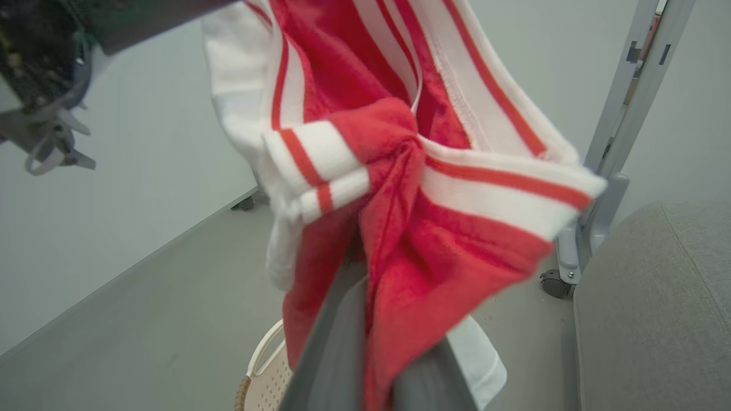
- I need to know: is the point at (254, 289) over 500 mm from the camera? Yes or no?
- Yes
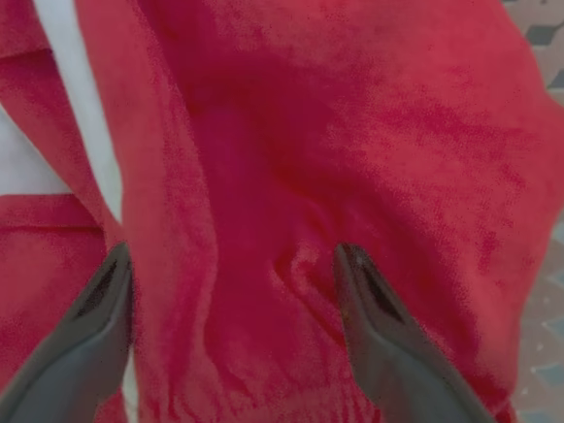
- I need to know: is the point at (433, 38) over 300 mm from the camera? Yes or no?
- No
